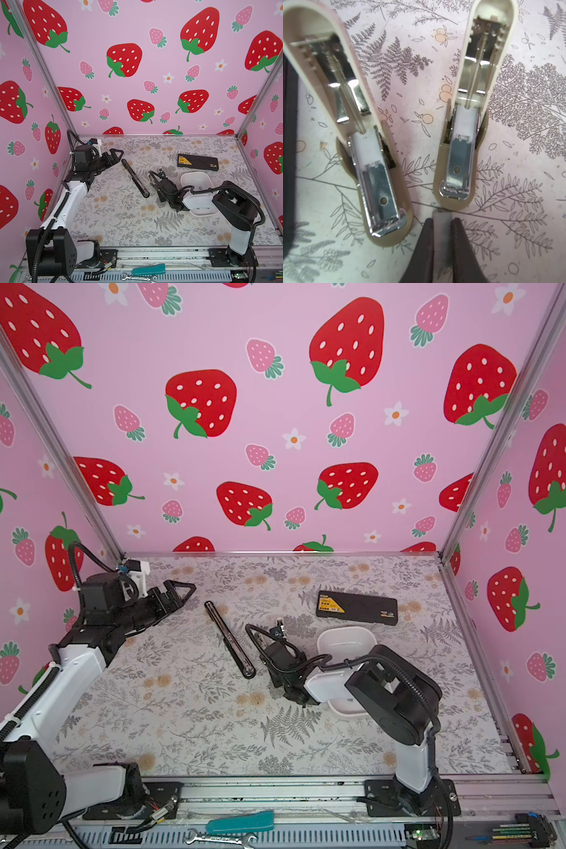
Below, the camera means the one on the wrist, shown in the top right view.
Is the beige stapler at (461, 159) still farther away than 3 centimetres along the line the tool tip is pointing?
no
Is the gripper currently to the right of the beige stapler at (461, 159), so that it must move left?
no
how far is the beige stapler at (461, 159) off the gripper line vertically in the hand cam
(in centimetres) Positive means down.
-3.2
